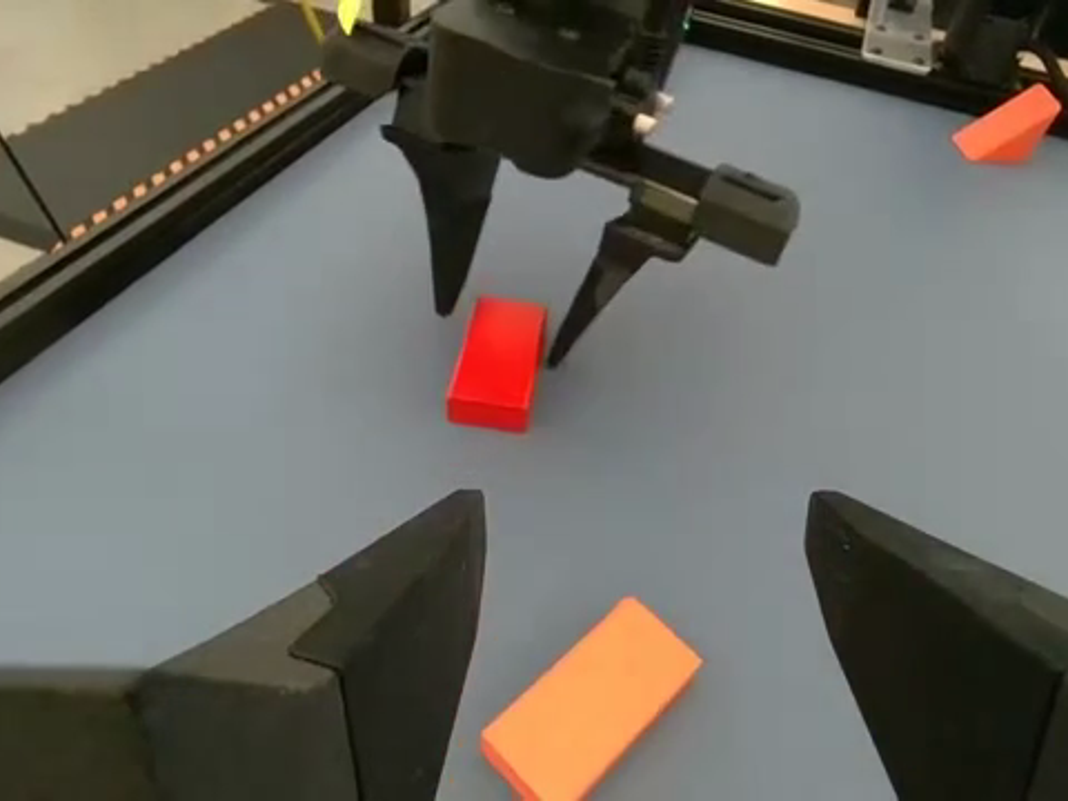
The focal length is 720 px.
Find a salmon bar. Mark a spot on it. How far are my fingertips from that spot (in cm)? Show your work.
Where the fingertips would meet: pixel (642, 533), depth ≈ 11.0 cm
Salmon bar: pixel (588, 699), depth ≈ 19.8 cm
Forward = object depth − fingertip depth = 19.8 − 11.0 = 8.8 cm
Right of the fingertips ≈ -0.7 cm
Down from the fingertips ≈ 6.1 cm
Straight-line distance = √(forward² + right² + down²) = √(8.8² + (-0.7)² + 6.1²) = 10.7 cm
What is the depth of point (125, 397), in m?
0.270
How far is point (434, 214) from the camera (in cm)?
28.1
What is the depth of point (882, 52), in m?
0.531
